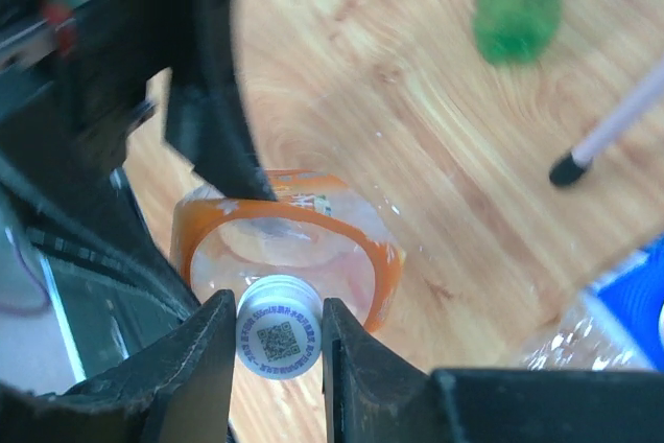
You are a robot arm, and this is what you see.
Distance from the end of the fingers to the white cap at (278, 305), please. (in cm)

1.1 centimeters.

